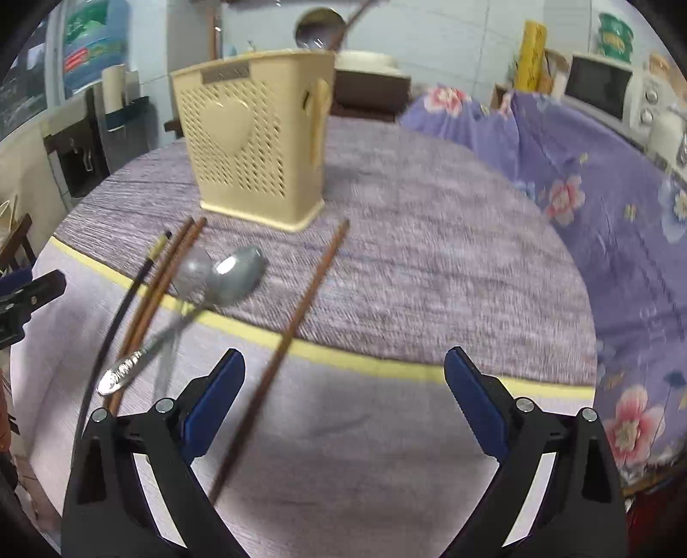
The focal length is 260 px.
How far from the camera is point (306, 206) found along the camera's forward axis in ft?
0.769

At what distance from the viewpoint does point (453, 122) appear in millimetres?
601

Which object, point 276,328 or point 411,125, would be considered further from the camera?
point 411,125

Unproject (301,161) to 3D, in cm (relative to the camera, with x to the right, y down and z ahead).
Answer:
(-3.4, -9.0, 19.1)

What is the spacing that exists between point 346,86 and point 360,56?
0.102m

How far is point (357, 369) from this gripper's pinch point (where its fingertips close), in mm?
28

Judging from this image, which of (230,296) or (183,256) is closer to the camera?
(230,296)

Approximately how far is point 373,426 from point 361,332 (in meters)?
0.062

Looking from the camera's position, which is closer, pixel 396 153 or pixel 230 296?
pixel 230 296

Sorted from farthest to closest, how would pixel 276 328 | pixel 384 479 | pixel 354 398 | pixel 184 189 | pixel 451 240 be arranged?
pixel 184 189
pixel 451 240
pixel 276 328
pixel 354 398
pixel 384 479

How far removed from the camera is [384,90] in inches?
22.99

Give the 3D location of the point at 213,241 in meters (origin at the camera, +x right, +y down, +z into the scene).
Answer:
(-0.120, -0.032, 0.220)

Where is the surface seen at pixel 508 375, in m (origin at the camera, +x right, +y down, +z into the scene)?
(0.110, 0.066, 0.143)

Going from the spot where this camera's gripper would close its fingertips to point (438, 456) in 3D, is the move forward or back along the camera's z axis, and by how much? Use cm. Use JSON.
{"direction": "back", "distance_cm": 1.9}

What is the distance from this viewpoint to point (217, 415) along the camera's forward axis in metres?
0.077

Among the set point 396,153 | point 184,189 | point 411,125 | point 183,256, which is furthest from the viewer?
point 411,125

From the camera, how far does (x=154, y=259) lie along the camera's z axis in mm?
198

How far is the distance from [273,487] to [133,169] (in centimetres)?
54.6

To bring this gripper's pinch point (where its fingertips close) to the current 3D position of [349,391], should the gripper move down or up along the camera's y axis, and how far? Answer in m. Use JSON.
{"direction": "down", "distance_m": 0.028}

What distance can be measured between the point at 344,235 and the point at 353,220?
26 mm

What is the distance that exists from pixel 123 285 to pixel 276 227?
157 millimetres

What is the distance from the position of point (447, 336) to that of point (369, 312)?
0.056 metres

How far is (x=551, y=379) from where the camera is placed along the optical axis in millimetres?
140

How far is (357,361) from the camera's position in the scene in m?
0.153

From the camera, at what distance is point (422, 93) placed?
62.6cm

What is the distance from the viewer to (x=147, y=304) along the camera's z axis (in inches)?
6.49

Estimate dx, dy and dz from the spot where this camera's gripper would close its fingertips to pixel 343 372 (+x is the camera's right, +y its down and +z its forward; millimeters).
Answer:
(-2, 19, 18)
